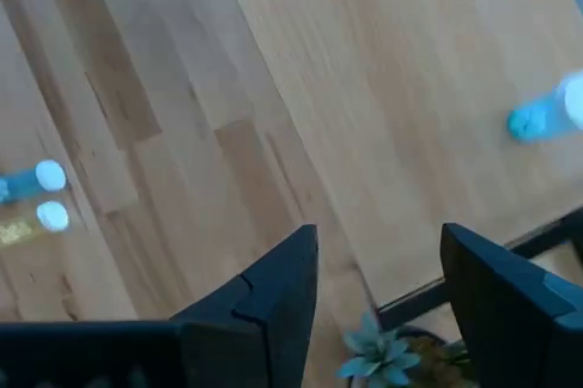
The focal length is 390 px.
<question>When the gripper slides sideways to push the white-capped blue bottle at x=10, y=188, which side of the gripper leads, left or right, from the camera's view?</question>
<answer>Left</answer>
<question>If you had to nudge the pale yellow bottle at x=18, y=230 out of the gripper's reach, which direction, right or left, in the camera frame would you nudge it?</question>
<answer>Left</answer>
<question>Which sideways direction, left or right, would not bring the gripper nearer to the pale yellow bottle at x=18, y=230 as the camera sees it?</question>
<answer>Right</answer>
